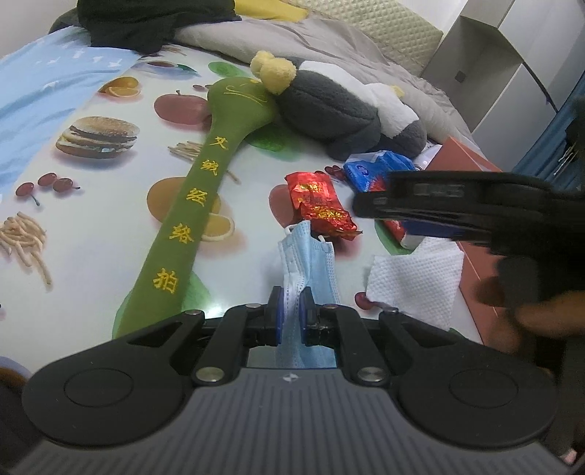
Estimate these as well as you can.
Give me the direct distance from point (351, 323) to point (136, 310). (Unit: cm) Roughly is fine. Number only. Answer: 12
Depth to point (136, 310), please. (Unit: cm) Roughly is fine. Number only. Answer: 13
Out of point (100, 38) and point (369, 17), which is closer in? Answer: point (100, 38)
